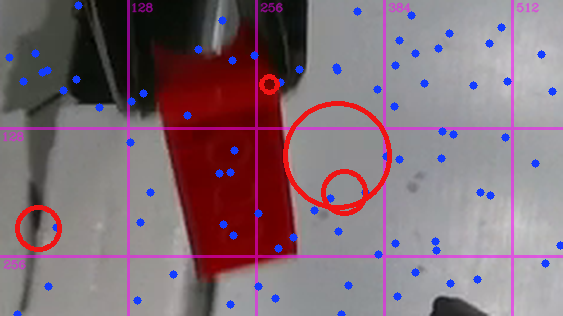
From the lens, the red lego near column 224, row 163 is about 12.5 cm away.
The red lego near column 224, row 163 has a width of 1.5 cm.
